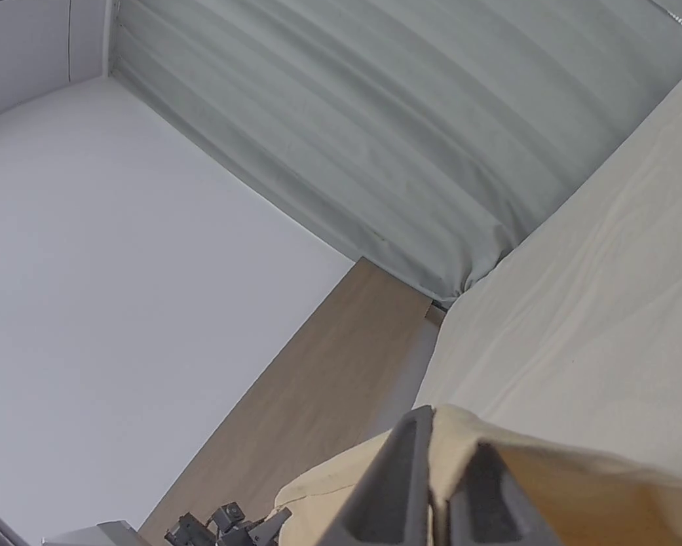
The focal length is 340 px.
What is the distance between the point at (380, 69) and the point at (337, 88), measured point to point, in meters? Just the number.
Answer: 0.187
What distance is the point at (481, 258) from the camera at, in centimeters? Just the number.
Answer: 129.9
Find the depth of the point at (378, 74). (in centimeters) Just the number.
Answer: 106.5
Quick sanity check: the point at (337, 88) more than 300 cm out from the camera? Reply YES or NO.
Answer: NO
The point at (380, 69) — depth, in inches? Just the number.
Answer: 40.8
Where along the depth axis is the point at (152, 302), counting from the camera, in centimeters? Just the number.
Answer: 127.5
